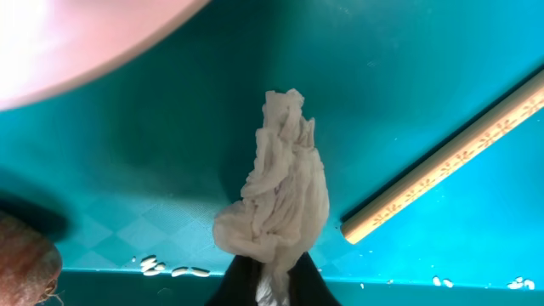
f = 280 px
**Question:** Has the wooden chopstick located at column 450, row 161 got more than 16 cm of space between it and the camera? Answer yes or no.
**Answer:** No

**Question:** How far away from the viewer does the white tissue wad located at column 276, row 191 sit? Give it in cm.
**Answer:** 8.0 cm

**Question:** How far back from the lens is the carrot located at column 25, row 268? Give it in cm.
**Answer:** 7.3 cm

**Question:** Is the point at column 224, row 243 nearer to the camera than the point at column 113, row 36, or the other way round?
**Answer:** The point at column 113, row 36

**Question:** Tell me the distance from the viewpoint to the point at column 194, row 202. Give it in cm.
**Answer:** 9.0 cm

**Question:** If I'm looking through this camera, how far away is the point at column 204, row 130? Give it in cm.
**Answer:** 7.8 cm

